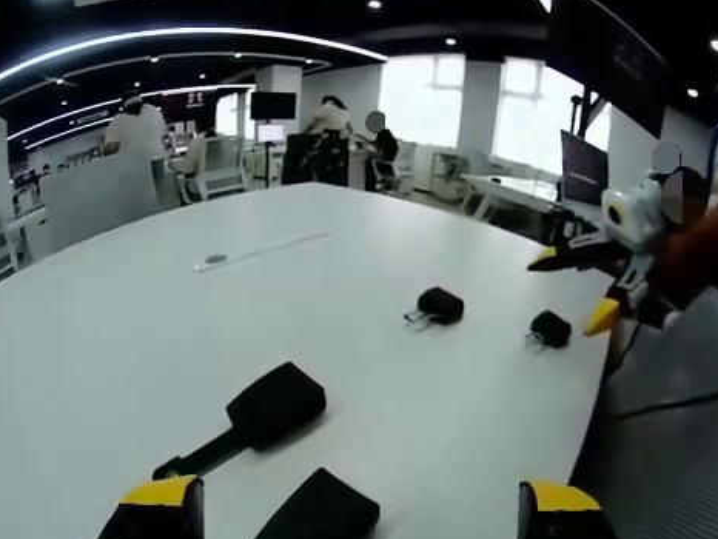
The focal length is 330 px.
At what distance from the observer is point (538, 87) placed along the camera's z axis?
362.0cm

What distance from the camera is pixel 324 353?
327 mm

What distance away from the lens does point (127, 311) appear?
0.368 meters

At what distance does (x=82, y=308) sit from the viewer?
36.3cm

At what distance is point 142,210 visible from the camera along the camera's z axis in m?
1.076

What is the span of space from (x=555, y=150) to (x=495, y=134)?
0.900m

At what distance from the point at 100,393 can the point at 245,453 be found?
0.587ft

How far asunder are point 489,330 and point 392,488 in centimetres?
25.4

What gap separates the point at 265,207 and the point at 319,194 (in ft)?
0.709

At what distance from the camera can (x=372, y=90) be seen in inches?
201.89

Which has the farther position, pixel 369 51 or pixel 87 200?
pixel 369 51

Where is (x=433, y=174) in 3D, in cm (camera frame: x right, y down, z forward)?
(109.9, -143.6, 465.8)

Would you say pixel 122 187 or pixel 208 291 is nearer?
pixel 208 291

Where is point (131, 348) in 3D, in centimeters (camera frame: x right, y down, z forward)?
(-26.3, 8.0, 30.3)

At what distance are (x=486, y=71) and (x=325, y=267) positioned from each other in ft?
16.375

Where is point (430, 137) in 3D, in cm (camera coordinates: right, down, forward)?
(111.1, -210.8, 479.1)

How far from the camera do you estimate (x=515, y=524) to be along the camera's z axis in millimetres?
161

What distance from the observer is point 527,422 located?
251 mm

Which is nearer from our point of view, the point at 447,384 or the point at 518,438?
the point at 518,438

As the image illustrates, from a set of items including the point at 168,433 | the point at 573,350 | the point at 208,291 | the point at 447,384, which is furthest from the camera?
the point at 208,291

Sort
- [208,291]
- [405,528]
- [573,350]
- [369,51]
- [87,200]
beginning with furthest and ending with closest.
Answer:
[369,51] → [87,200] → [208,291] → [573,350] → [405,528]

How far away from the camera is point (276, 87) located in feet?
17.732

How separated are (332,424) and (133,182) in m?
1.278
